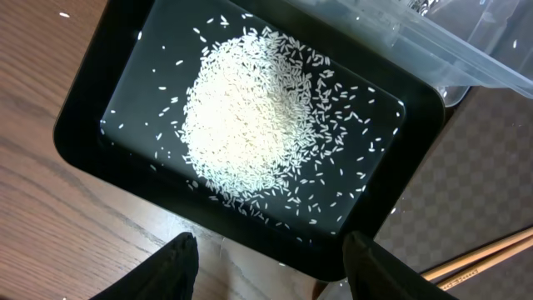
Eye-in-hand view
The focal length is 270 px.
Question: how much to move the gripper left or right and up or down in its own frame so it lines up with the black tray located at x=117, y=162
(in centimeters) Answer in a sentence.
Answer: The gripper should go 13.7 cm to the left and 4.6 cm down.

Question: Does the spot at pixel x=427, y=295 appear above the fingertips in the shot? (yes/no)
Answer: No.

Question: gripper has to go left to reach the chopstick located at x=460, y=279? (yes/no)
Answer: No.

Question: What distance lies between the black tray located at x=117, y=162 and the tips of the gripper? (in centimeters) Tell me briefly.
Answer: Approximately 20.4 cm.

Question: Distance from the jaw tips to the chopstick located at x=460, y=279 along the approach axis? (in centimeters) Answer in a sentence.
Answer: The chopstick located at x=460, y=279 is 12.9 cm ahead.

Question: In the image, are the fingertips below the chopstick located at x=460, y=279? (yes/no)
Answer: No.

